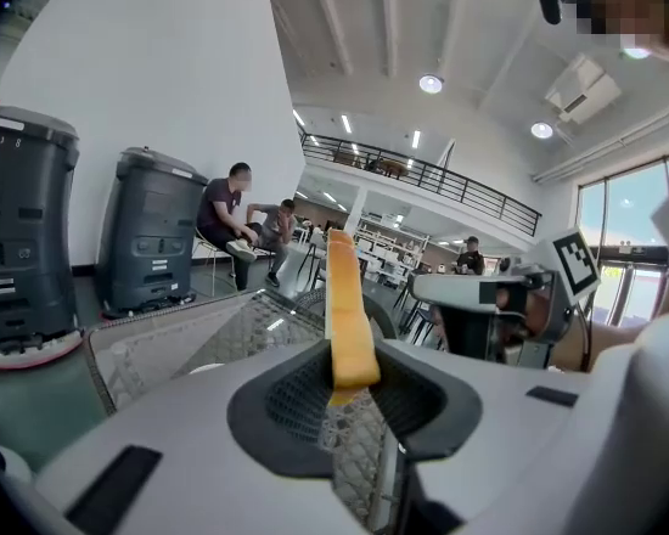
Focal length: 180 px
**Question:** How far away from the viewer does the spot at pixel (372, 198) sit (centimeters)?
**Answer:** 532.7 centimeters

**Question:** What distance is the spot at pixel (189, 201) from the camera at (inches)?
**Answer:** 37.2 inches

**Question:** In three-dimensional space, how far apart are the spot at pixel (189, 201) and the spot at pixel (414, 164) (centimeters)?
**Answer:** 599.4 centimeters

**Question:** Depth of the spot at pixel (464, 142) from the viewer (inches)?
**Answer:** 158.0 inches

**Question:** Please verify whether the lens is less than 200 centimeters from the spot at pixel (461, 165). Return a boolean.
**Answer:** false

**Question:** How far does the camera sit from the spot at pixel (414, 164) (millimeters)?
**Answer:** 4956 millimeters

